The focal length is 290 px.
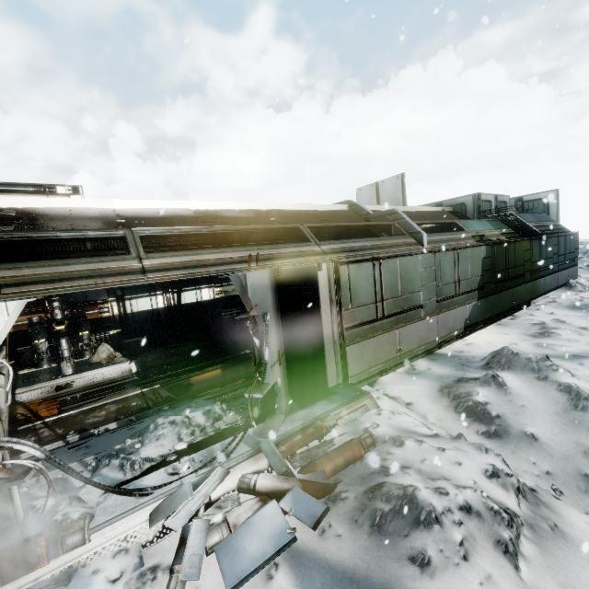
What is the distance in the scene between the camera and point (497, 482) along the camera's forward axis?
358cm

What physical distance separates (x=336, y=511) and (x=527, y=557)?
6.35ft

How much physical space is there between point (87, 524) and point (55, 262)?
10.6ft

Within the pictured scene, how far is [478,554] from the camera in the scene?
2.83 m

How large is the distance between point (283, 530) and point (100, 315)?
1062 cm

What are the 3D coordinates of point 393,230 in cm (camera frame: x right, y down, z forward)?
(306, -198, 911)

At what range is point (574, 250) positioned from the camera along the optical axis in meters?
15.9

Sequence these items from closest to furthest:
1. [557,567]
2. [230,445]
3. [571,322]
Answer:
[557,567] → [230,445] → [571,322]

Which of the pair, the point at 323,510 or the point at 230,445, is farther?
the point at 230,445

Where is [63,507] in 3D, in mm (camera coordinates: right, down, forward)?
(-2726, 2509, 3469)

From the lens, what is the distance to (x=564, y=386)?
220 inches

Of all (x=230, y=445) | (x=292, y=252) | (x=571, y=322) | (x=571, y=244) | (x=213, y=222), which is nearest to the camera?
(x=230, y=445)

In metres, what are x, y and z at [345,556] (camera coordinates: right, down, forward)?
(0.54, 2.78, 3.12)

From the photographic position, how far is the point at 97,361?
10.1 m

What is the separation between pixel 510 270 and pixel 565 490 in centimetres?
900

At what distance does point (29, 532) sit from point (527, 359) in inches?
346

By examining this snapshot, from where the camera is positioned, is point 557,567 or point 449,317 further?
point 449,317

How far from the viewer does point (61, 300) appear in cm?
899

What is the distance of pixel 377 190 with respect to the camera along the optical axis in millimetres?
17906

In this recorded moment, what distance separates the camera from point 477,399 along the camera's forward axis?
18.4ft

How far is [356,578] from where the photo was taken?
291 cm

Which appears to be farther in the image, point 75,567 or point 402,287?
point 402,287

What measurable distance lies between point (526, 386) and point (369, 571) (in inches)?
193
